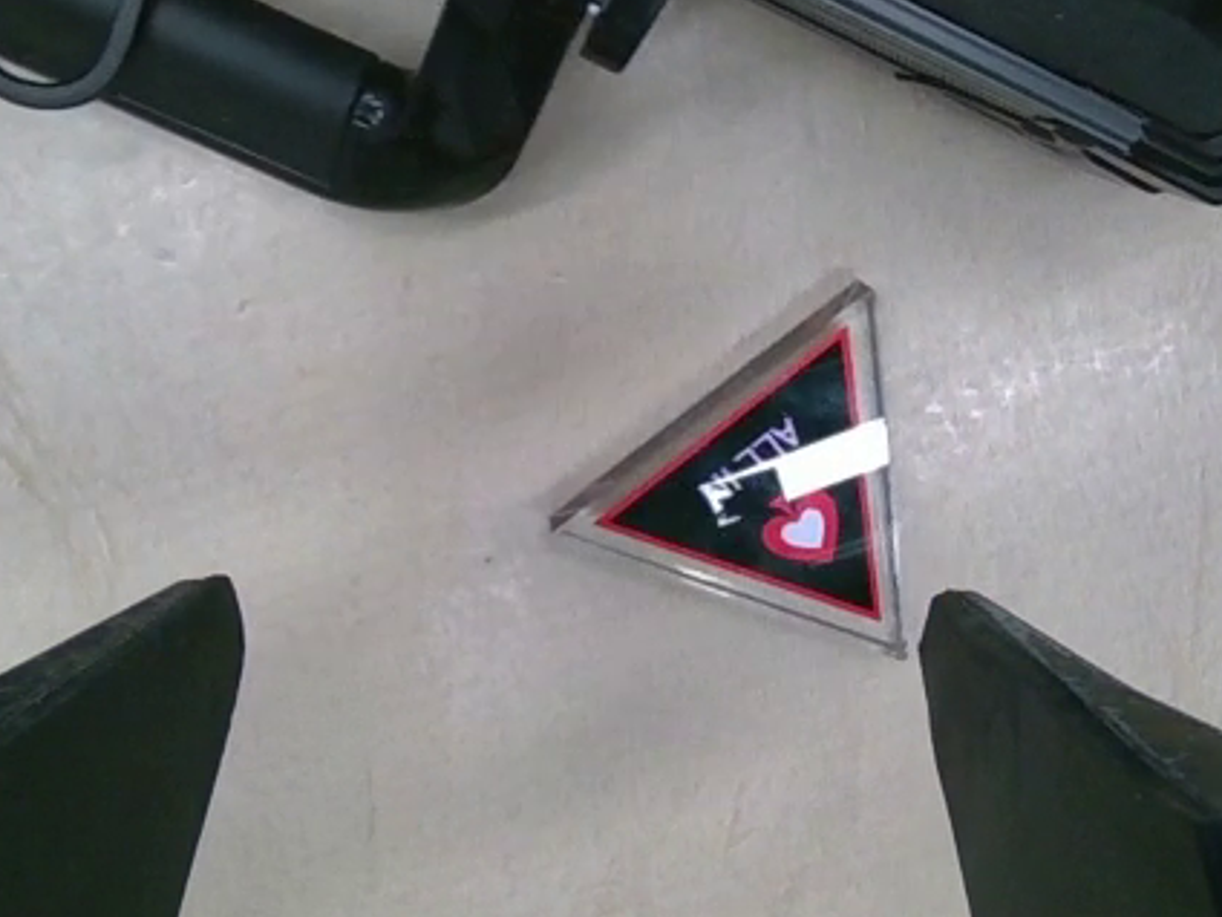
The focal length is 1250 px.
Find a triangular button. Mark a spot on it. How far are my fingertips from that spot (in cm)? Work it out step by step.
Where the fingertips would meet: at (579, 609), depth ~ 14.8 cm
Triangular button: at (739, 500), depth ~ 22.4 cm
Ahead = object depth - fingertip depth = 22.4 - 14.8 = 7.6 cm
Right of the fingertips ~ 2.5 cm
Down from the fingertips ~ -0.7 cm
Straight-line distance = sqrt(ahead**2 + right**2 + down**2) = sqrt(7.6**2 + 2.5**2 + (-0.7)**2) = 8.0 cm
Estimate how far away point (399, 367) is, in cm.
22.0
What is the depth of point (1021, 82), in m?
0.16
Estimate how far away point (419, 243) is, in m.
0.21
